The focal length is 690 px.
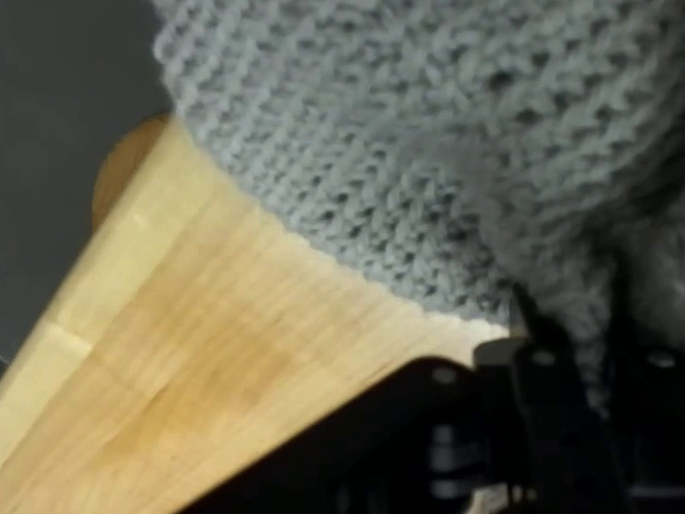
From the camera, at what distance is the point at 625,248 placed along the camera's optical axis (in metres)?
0.14

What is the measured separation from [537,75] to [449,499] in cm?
8.3

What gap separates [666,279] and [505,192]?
3.8 cm

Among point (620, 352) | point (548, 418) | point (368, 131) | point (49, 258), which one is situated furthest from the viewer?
point (49, 258)

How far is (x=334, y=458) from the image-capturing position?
0.10 m

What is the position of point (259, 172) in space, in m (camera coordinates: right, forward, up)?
(-0.019, 0.165, 0.020)

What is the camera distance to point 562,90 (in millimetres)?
133

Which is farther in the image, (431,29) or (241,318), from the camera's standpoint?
(241,318)

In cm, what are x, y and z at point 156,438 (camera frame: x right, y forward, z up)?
(-6.7, 26.7, -6.7)

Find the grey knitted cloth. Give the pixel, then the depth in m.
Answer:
[475, 92], 0.141 m

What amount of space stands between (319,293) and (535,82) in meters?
0.09

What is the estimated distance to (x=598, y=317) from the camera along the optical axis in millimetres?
136

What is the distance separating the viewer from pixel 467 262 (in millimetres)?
158

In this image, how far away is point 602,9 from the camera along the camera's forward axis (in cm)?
12.5

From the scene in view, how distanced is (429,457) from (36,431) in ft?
0.74

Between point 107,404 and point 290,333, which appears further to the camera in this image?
point 107,404

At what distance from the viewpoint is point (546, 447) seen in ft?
0.30

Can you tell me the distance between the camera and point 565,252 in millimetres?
142
